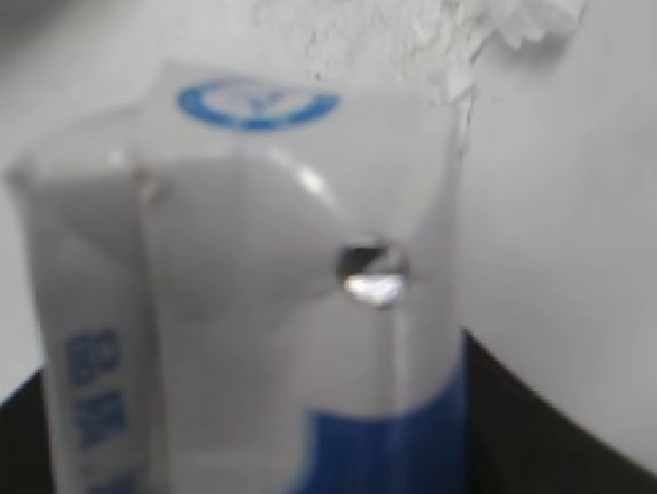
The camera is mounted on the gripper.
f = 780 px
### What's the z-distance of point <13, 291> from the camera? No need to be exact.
10 in.

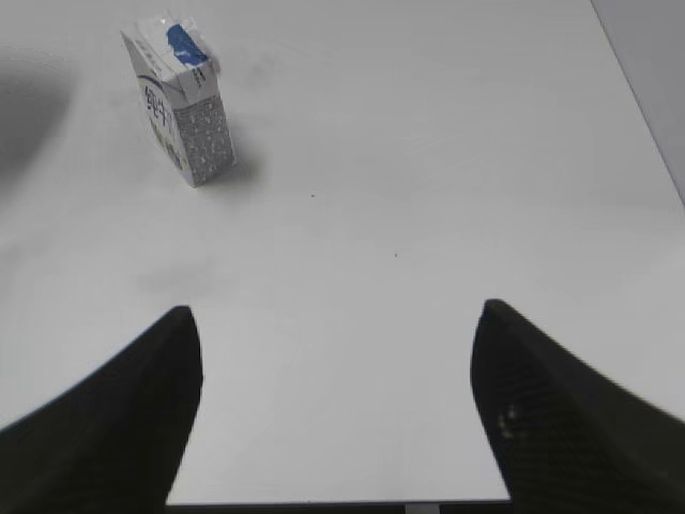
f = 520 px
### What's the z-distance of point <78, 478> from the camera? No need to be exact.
3 in.

